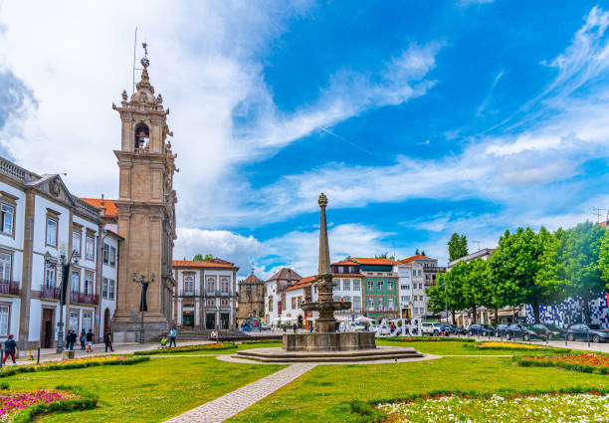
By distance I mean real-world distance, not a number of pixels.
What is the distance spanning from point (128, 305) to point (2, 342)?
55.2 ft

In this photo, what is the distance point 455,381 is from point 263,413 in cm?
620

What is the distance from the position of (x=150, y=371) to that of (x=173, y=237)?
46.2m

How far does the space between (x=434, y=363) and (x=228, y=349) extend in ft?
52.8

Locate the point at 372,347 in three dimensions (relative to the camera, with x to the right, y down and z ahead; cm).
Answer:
(304, 609, 2241)

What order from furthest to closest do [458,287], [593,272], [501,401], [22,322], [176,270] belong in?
[176,270], [458,287], [593,272], [22,322], [501,401]

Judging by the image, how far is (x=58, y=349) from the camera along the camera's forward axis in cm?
2903

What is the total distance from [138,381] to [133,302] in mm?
32115

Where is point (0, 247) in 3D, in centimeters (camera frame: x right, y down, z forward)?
(-1739, 205, 2872)

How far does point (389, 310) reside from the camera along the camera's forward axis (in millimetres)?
79062

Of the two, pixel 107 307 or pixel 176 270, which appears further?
pixel 176 270

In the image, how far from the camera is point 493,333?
153 ft

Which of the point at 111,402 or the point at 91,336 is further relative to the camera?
the point at 91,336

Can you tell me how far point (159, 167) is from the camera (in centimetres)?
4616

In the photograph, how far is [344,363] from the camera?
1881 cm

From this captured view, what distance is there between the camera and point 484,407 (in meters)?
9.37

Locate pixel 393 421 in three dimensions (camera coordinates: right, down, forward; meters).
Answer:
(1.48, 3.50, 8.37)

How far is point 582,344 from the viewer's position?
31.2m

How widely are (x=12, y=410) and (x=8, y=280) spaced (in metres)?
22.4

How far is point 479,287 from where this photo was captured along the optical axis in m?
58.2

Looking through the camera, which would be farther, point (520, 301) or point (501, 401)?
point (520, 301)

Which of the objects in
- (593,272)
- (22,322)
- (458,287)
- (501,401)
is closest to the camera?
(501,401)

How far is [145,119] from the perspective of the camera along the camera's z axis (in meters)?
47.3
